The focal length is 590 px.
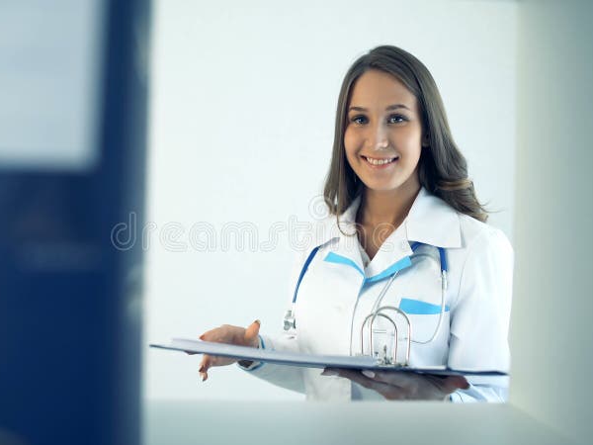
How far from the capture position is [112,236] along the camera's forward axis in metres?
0.56

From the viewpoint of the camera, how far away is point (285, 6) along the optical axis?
1180 millimetres

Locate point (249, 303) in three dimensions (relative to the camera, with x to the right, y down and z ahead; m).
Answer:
(-0.10, 0.17, 1.21)

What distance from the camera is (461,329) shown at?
1.26 m

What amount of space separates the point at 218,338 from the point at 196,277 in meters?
0.13

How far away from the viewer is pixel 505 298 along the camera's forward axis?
1.27 metres

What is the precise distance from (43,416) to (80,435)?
4 cm

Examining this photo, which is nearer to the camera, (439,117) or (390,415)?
(390,415)

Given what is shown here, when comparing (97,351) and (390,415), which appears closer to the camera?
(97,351)

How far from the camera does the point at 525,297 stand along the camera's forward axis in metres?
1.22

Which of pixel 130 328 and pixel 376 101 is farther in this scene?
pixel 376 101

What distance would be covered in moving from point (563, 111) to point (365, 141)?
39 cm

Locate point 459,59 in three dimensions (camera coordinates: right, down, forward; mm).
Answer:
(336, -337, 1237)

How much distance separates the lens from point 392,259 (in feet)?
4.34

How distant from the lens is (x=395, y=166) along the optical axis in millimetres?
1369

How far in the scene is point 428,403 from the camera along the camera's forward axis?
1116 millimetres

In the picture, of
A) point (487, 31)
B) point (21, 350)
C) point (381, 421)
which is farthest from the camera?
point (487, 31)

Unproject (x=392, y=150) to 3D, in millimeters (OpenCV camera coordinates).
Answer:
(215, -161, 1328)

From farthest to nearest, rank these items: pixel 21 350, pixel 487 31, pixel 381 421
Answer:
pixel 487 31, pixel 381 421, pixel 21 350

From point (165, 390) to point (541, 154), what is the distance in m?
0.88

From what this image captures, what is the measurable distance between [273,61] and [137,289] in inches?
29.5

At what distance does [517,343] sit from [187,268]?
70cm

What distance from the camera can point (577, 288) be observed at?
110 cm
